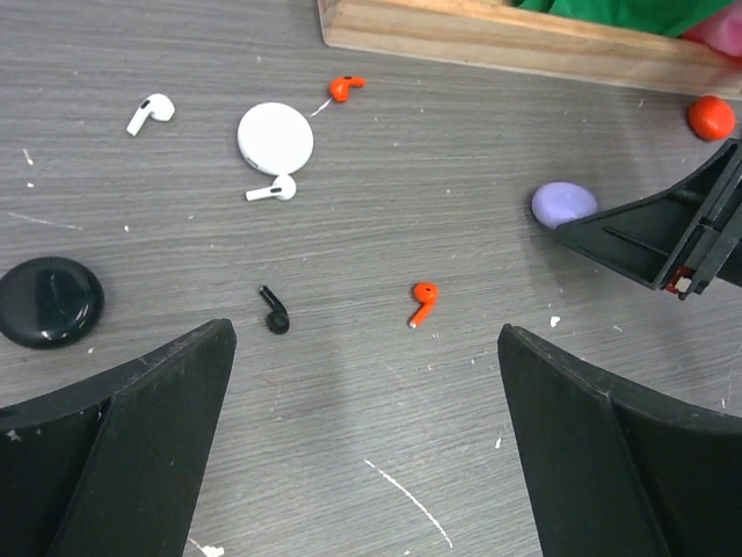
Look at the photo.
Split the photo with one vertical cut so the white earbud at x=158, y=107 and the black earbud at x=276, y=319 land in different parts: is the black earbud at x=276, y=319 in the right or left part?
right

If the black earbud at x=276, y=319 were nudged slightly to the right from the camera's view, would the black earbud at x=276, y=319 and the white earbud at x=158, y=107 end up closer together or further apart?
further apart

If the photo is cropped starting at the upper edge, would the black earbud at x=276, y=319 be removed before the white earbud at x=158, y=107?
no

